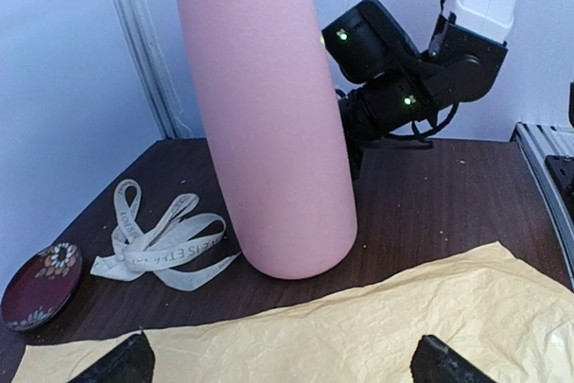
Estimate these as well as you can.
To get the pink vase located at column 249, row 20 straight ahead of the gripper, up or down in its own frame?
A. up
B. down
A

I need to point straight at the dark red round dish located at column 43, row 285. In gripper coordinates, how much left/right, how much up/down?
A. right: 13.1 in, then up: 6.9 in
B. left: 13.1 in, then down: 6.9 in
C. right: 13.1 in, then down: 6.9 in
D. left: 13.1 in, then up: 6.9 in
B

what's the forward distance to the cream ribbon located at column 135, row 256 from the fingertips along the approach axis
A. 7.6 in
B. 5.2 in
A

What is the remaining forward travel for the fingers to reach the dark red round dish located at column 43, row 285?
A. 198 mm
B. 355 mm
A

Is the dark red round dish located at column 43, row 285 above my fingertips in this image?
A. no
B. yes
B

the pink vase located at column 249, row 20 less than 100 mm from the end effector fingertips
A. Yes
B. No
B

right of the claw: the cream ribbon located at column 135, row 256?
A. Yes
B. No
B

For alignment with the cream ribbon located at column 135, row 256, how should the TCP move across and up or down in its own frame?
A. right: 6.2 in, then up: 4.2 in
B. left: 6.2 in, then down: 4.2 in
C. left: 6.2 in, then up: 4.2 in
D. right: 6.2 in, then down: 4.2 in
B

